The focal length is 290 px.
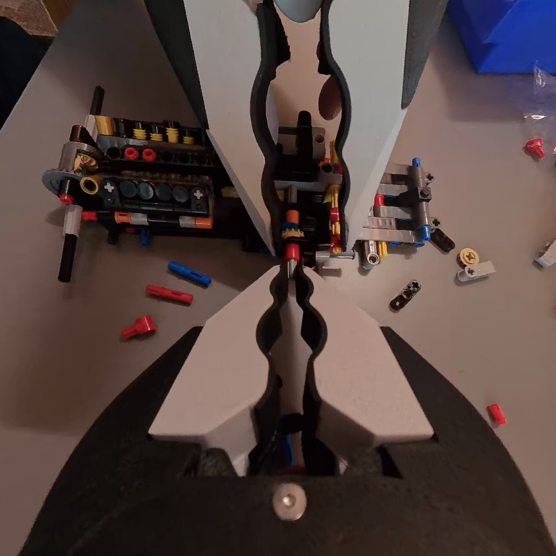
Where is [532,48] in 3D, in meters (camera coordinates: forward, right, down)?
(0.233, 0.199, -0.177)

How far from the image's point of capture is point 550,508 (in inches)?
5.34

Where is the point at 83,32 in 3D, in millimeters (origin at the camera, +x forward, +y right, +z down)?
(225, -135, -169)

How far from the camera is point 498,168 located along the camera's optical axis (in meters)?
0.217

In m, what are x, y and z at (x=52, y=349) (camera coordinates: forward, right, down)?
(0.146, -0.110, 0.036)

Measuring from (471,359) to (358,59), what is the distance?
159mm

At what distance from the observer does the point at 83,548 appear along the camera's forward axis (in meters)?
0.042

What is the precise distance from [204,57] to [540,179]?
9.77 inches

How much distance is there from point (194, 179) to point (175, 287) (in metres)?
0.057

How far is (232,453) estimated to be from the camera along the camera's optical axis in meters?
0.067

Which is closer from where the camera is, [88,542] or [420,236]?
[88,542]

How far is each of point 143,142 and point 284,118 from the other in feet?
0.336

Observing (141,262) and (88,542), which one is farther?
(141,262)

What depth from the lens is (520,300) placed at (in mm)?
179

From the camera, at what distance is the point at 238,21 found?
104mm

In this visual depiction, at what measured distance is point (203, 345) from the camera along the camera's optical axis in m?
0.087

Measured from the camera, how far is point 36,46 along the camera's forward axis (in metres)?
0.307

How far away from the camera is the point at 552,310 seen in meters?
0.178

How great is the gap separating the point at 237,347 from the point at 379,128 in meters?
0.095

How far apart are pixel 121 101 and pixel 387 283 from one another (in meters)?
0.208
